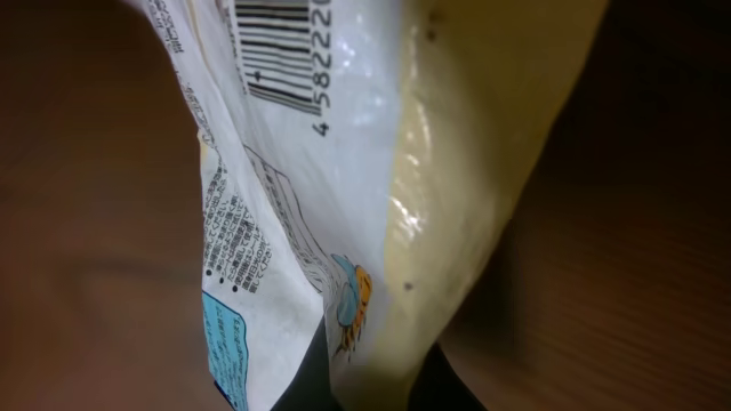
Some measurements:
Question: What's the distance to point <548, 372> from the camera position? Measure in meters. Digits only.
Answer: 0.178

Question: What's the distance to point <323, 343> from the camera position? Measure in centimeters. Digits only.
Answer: 7.5

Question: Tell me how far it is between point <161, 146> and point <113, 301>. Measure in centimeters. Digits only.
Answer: 9.9

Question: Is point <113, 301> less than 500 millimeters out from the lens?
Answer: yes

